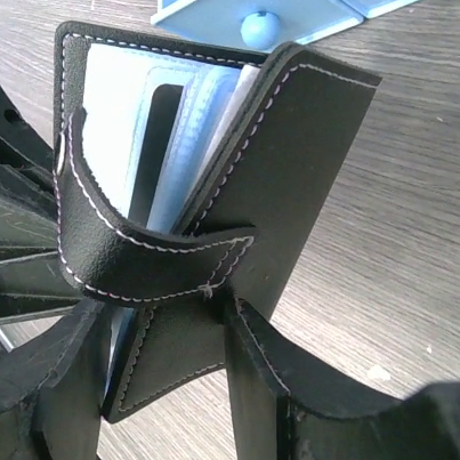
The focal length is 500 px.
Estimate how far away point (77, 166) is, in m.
0.104
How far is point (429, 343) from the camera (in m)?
0.217
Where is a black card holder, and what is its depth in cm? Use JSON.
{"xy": [169, 275], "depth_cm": 11.0}
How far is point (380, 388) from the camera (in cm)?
23.2
